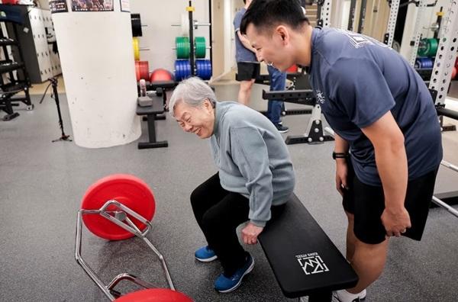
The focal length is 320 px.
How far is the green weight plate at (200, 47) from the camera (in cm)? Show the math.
Edges: (199, 36), (201, 58)
True size ≈ 38.7 cm
Size in the image = √((201 − 199)² + (58 − 36)²) = 22 px
Distance = focal length × true size ÷ size in the image = 320 × 38.7 ÷ 22 = 562.9 cm
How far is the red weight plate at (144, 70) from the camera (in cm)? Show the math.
Edges: (145, 60), (145, 80)
True size ≈ 32.7 cm
Size in the image = 80 − 60 = 20 px
Distance = focal length × true size ÷ size in the image = 320 × 32.7 ÷ 20 = 523.2 cm
